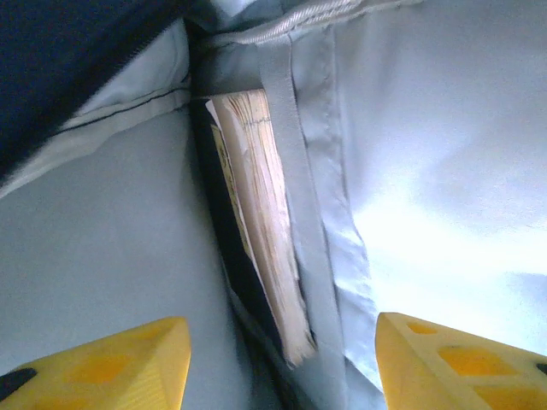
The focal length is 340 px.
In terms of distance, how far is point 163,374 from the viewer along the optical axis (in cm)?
7.5

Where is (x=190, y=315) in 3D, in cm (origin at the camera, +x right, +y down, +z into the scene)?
(-5.6, 7.2, 22.8)

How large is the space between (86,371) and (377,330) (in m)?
0.070

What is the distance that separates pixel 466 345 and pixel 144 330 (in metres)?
0.072

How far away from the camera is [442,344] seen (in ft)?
0.230

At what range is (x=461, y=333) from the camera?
7.5cm

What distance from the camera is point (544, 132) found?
11.2cm

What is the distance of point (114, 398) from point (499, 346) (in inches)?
2.92

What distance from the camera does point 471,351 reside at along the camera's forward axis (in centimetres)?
6.9

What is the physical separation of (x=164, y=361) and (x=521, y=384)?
7.0 cm

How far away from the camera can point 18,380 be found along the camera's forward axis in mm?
61

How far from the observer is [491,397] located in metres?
0.057

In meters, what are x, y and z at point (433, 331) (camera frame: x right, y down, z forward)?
(0.037, 0.028, 0.076)

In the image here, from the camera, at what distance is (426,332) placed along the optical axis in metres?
0.077

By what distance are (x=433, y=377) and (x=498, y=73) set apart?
110 mm

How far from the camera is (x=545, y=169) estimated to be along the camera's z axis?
4.48 inches

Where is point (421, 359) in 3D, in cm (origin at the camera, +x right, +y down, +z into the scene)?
(2.9, 2.9, 6.5)
